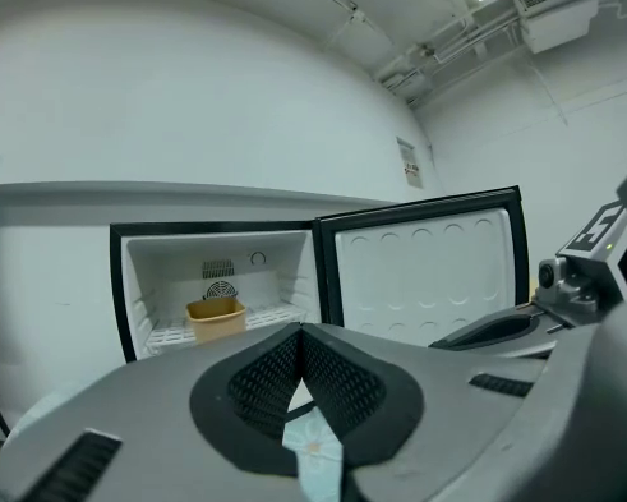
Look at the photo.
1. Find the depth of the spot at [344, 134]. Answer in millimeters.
1244 millimeters.
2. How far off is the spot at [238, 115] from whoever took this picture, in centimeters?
79.9 centimeters.
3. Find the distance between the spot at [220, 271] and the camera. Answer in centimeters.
51.3 centimeters.
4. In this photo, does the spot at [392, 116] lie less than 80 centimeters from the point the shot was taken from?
No.
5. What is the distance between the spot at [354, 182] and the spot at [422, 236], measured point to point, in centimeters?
104.6 centimeters.
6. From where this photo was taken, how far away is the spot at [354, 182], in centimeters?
127.1 centimeters.
